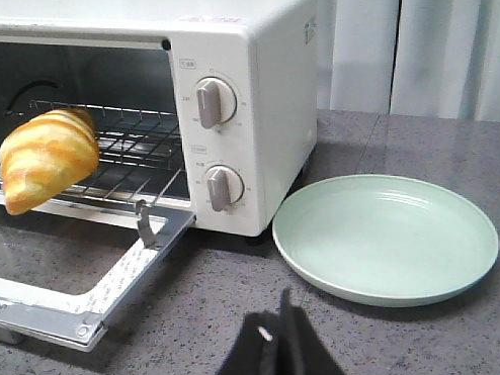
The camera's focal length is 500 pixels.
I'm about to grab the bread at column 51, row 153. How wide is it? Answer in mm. Around 93 mm.
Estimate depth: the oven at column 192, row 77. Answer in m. Around 0.376 m.
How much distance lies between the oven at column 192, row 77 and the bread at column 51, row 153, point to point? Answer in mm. Around 139 mm.
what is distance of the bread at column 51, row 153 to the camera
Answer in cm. Around 41.5 cm.
